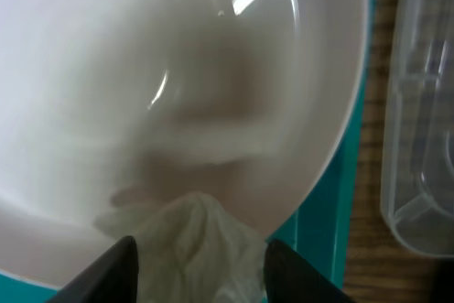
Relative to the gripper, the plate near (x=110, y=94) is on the left.
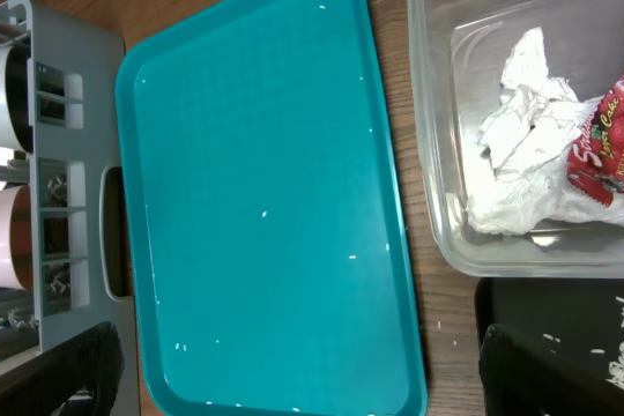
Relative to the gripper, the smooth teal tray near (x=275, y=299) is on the left.
